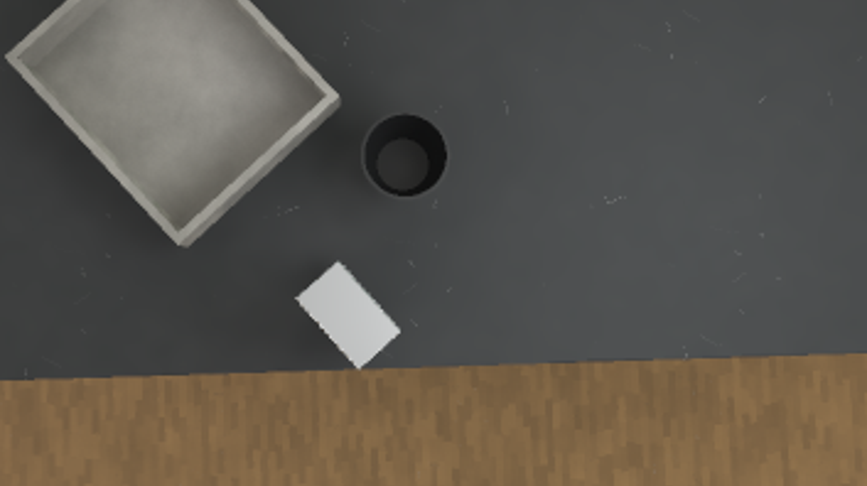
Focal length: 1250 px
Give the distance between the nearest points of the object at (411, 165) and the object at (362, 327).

approximately 2.6 inches

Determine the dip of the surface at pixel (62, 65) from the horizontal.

approximately 1°

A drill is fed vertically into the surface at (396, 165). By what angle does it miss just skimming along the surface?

approximately 89°

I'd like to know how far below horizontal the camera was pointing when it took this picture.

approximately 87°

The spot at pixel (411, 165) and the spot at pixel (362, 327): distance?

approximately 8.4 inches

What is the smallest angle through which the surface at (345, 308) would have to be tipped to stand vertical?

approximately 90°

